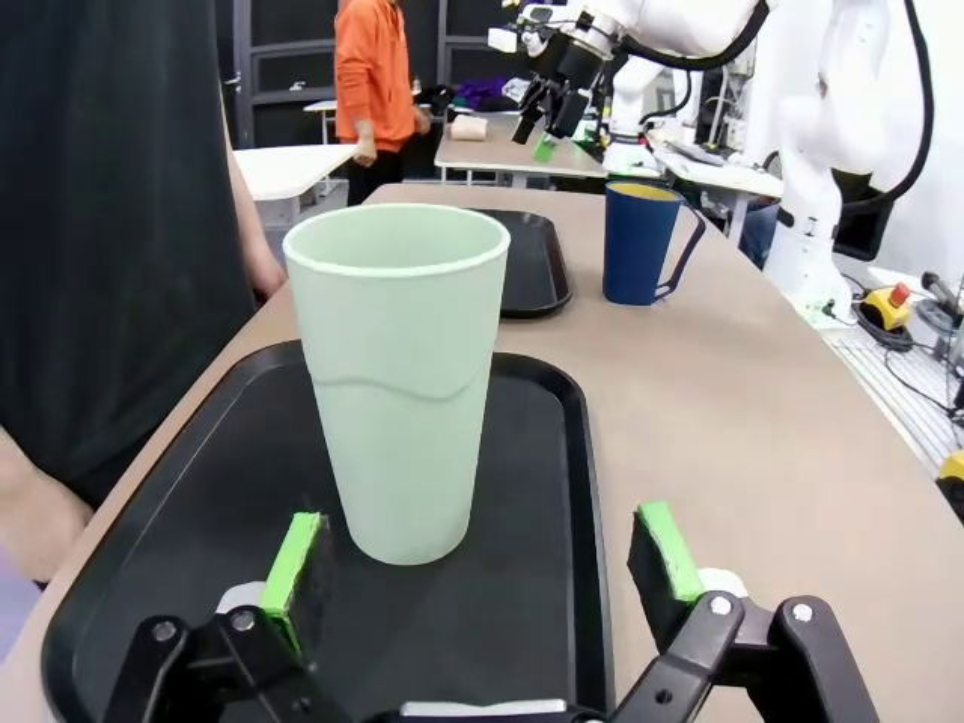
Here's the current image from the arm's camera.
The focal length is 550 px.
Suppose a depth sensor's output is colored so far things are bright and near things are dark. Which of the tumbler or the mug shows up brighter?

The mug

If the robot grabbed the tumbler when it meant to grab the mug, did it err to the left or right?

Left

If the image is read out row by row starting from the top, is the tumbler reached after the mug?

Yes

With x increasing rightward in the image, would sorting the list [the tumbler, the mug] by descending x leave it unchanged?

No

Were the two exactly the same model, which would appear tinier in this gripper's view, the mug or the tumbler?

The mug

